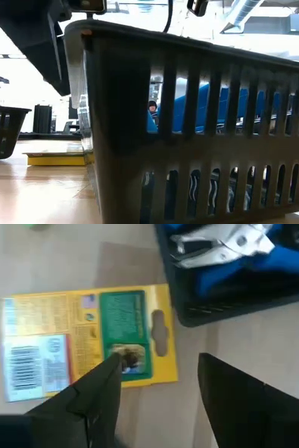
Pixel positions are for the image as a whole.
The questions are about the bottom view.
the yellow-orange printed box seen at [86, 343] L/R of the fingertips	left
the yellow-orange printed box seen at [86, 343] depth along approach from the jaw tips	6.3 cm
